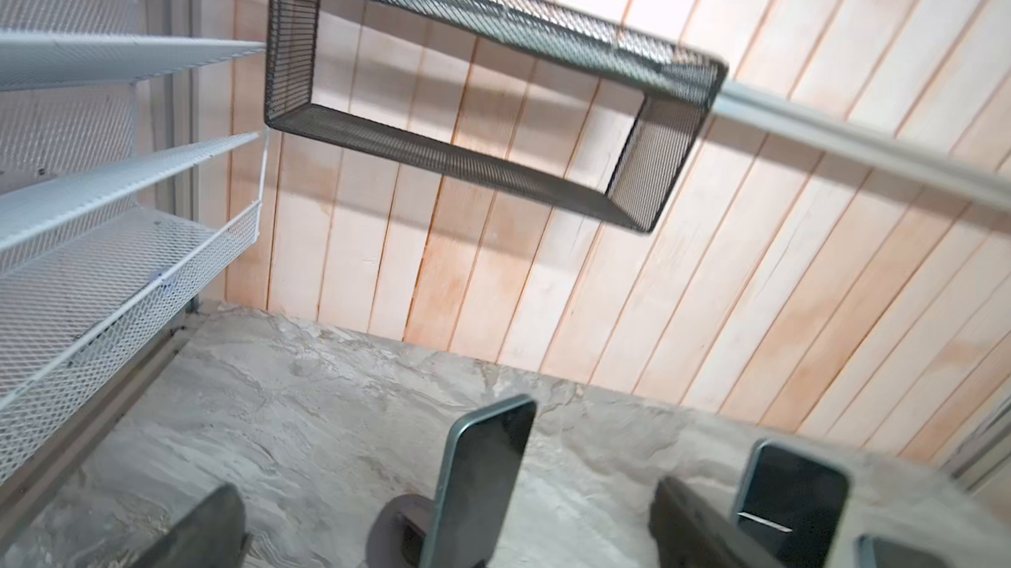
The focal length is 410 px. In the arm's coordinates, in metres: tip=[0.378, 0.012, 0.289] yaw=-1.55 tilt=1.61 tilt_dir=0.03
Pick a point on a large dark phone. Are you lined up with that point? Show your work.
Large dark phone: at (789, 505)
Where the gripper would land, going straight down: below the image
Error right in the image ≈ 0.317 m
Error up in the image ≈ 0.152 m
Image right, in the arm's axes = (cos(yaw), sin(yaw)) = (cos(-1.55), sin(-1.55)) = (0.021, -1.000)
Image up, in the arm's axes = (-sin(yaw), cos(yaw)) = (1.000, 0.021)
Move = error right × image right + error up × image up = 0.317 × (0.021, -1.000) + 0.152 × (1.000, 0.021) = (0.159, -0.314) m
Target = tip + move = (0.378, 0.012) + (0.159, -0.314) = (0.537, -0.302) m
Length of the move = √(0.159² + (-0.314)²) = 0.352 m
Lined up (within 0.02 m)? 0.352 ≥ 0.02, so no
